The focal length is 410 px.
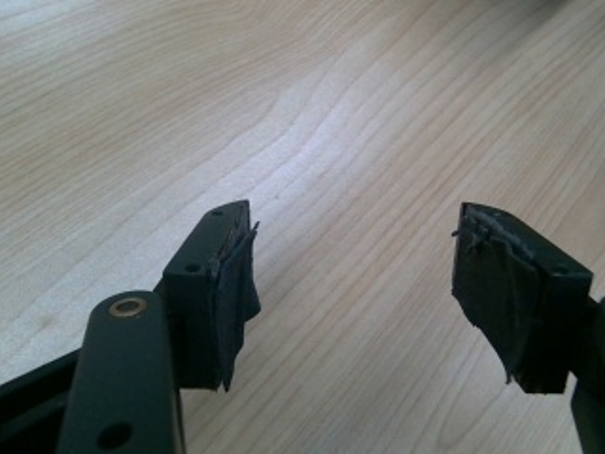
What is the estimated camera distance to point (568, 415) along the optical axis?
0.149 meters

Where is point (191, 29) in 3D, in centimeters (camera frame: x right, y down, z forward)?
(-4.4, -7.9, 16.4)

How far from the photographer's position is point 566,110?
0.646 feet

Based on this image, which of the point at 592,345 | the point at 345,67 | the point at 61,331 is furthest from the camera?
the point at 345,67

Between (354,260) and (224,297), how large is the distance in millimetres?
79

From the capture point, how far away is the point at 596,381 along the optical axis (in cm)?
6.4

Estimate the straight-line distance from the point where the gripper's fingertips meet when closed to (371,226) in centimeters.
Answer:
4.4

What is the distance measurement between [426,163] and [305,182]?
0.175ft

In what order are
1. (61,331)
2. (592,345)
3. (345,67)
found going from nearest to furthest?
(592,345), (61,331), (345,67)

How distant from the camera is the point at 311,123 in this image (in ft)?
0.532

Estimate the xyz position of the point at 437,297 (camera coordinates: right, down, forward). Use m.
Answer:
(0.050, 0.026, 0.151)

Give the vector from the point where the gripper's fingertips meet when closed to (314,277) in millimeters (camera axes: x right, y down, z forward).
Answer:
(-8, 10, 31)

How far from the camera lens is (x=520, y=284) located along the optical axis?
0.242ft

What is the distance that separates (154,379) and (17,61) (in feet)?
0.468

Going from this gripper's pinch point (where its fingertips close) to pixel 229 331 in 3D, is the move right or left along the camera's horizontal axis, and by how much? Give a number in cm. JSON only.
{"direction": "left", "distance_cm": 2.7}

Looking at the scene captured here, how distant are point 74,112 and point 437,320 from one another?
0.486 ft

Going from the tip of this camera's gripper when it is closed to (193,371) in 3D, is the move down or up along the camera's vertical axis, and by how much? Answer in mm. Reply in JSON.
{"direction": "down", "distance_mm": 19}

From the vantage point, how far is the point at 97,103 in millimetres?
146

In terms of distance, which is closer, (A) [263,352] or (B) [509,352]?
(B) [509,352]

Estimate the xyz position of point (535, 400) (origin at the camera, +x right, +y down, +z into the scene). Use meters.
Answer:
(0.086, 0.064, 0.148)

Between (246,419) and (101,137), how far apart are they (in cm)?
10.5

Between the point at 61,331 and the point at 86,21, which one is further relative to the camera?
the point at 86,21

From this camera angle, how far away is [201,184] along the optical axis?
145 mm

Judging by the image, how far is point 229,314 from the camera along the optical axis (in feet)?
0.267

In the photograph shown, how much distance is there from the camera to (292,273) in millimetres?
142

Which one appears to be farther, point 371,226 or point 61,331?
point 371,226

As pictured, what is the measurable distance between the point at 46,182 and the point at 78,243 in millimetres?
23
